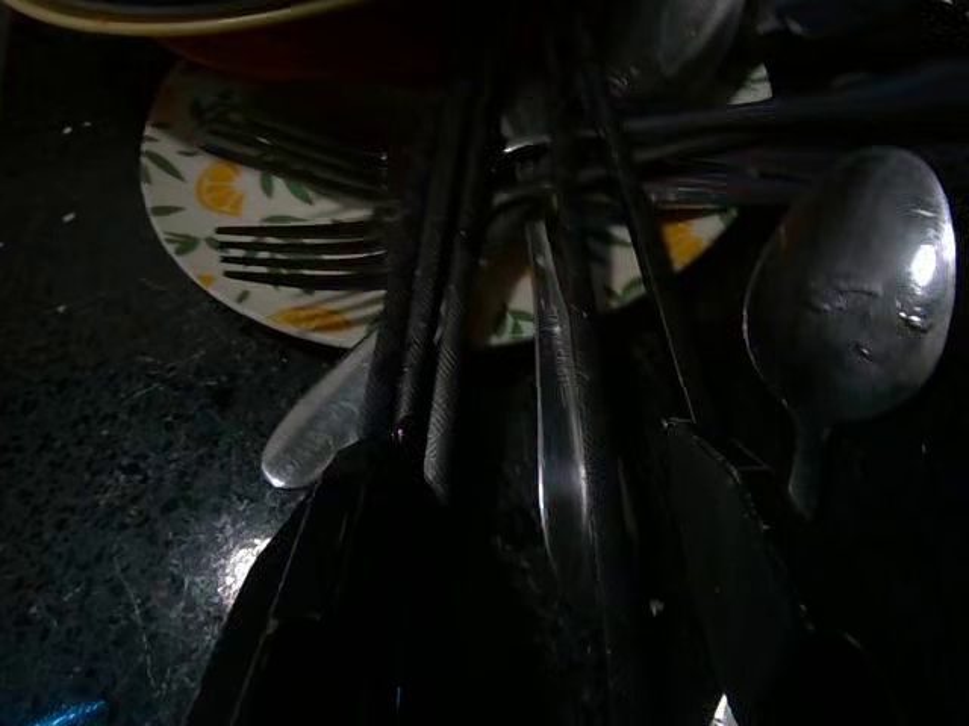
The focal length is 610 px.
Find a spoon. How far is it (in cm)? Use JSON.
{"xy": [850, 301], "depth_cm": 12.9}
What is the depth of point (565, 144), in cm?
14.7
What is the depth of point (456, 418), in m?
0.12
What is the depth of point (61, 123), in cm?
19.7
